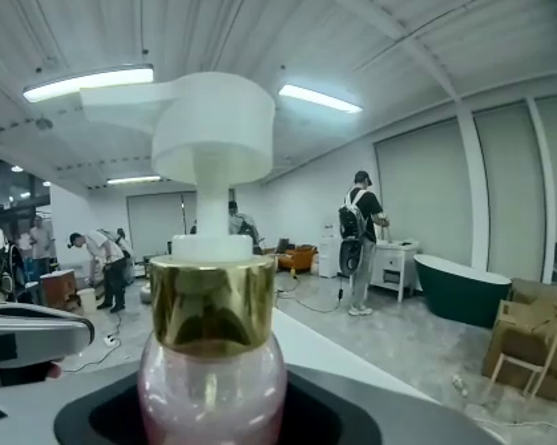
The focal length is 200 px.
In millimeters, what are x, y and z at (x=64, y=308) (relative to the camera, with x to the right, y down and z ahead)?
(-3743, 1408, 2021)

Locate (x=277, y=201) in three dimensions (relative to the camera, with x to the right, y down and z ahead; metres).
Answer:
(-0.033, -0.649, 6.290)

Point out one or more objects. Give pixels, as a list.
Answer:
- pink bottle [212, 444]

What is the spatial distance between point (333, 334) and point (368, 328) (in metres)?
0.44

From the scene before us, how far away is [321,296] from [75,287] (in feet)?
15.13

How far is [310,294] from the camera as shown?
3337mm

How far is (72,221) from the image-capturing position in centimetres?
386.5

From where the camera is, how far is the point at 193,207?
18.157 feet

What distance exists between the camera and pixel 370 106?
10.090ft

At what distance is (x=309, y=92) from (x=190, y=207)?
4534 millimetres

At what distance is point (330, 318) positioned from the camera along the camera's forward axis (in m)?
2.41

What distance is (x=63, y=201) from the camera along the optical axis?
3.76m

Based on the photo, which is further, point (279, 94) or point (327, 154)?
point (327, 154)

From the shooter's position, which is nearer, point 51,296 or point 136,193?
point 51,296

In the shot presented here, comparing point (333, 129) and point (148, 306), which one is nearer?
point (148, 306)

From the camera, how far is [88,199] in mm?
4149

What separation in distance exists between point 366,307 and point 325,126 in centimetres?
301.3

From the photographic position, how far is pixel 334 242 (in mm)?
4458
